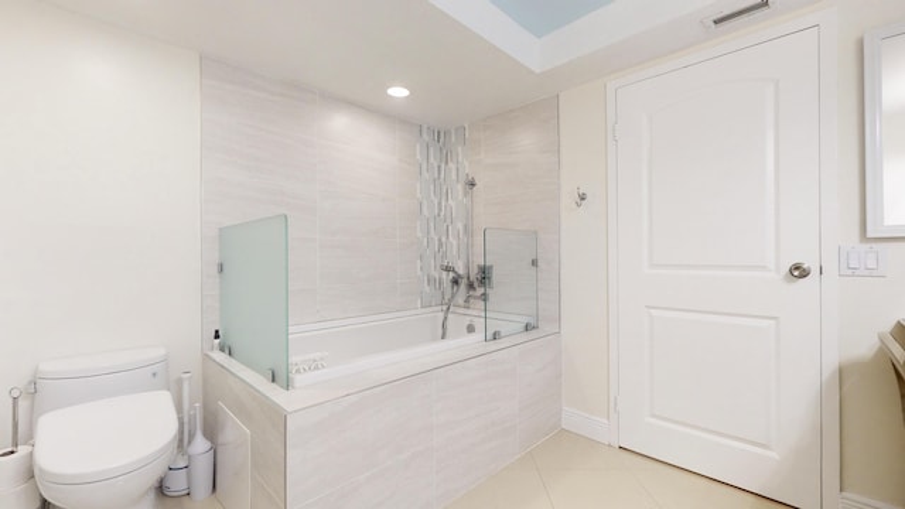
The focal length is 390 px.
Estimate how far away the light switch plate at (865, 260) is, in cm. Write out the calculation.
Edge pixels: (838, 260), (885, 260)
Real size ≈ 18.5 cm
Size in the image = 885 - 838 = 47 px
Depth = focal length × real size / size in the image = 390 × 18.5 / 47 = 153.5 cm
